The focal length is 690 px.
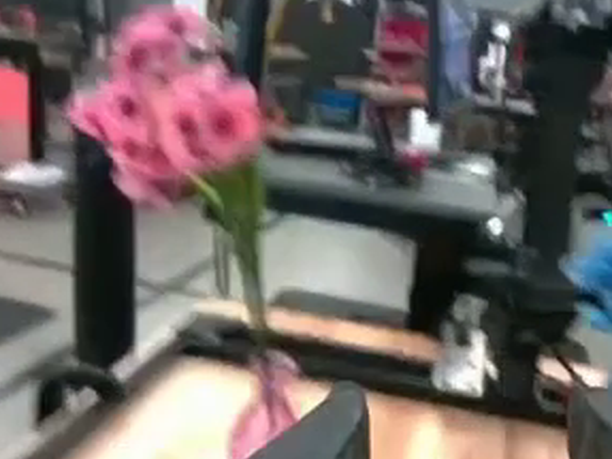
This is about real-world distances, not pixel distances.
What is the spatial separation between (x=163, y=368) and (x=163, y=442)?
0.13 meters

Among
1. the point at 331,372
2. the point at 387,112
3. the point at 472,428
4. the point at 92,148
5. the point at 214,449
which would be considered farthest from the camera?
the point at 92,148

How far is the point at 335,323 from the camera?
2.942 ft

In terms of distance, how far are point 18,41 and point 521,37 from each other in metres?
3.97

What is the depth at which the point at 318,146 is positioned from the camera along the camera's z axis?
1269mm

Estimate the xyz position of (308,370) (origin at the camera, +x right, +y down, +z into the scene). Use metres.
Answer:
(0.003, 0.154, 0.755)

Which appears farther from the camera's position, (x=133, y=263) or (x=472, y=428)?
(x=133, y=263)

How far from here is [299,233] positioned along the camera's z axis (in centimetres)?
439.7

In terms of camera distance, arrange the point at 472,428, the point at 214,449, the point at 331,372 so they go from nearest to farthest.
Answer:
the point at 214,449 < the point at 472,428 < the point at 331,372

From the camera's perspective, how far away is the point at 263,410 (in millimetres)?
544

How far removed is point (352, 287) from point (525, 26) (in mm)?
2989

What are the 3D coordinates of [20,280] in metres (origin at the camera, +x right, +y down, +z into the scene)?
(-1.251, 0.237, 3.267)

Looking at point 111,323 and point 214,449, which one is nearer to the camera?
point 214,449

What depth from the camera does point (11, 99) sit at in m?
4.64

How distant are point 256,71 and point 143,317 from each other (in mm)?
2068

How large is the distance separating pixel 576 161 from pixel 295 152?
0.67 meters

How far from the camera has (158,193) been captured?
0.37m

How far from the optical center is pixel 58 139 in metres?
4.58

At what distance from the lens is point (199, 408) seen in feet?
2.23

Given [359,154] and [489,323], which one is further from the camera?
[359,154]

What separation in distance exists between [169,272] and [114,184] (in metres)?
1.97

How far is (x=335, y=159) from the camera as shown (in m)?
1.23

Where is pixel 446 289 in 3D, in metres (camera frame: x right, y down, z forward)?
(0.216, 0.091, 1.040)
